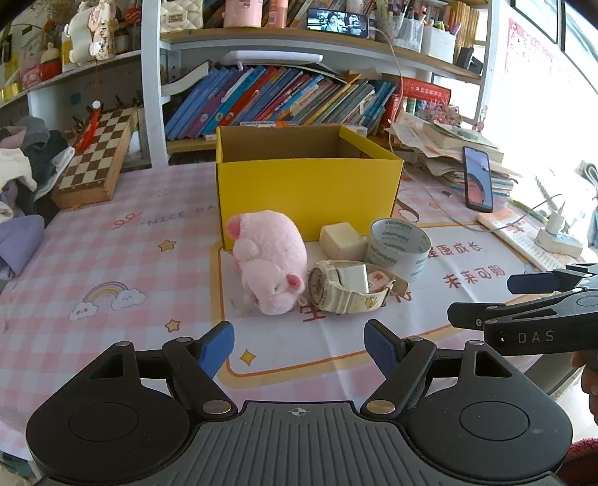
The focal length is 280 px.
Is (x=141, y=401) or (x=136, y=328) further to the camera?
(x=136, y=328)

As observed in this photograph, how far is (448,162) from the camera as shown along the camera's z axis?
0.577 metres

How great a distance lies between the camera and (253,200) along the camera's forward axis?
1.032 feet

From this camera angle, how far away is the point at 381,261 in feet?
1.033

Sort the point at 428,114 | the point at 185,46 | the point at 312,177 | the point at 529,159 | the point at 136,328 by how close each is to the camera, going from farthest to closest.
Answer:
the point at 529,159 > the point at 428,114 > the point at 185,46 > the point at 312,177 > the point at 136,328

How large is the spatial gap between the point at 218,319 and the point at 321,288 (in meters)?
0.107

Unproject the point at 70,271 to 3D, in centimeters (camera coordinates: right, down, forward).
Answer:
(-32.0, 2.0, 29.1)

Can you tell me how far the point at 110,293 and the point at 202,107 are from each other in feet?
1.773

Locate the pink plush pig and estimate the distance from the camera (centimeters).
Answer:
(271, 260), 25.3 centimeters

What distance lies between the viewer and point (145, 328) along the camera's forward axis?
24.3 centimetres

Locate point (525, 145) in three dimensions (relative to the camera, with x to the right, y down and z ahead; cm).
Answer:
(111.5, -55.4, 95.6)

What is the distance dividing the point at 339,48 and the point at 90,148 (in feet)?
2.220

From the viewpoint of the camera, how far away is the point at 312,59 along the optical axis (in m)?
0.517

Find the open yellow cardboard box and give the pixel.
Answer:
(307, 187)

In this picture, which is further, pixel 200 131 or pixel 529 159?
pixel 529 159

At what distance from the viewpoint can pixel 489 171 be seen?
0.528 m

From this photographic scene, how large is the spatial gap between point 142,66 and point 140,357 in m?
0.640

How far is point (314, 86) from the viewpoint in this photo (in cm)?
63.5

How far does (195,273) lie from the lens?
31.3 centimetres
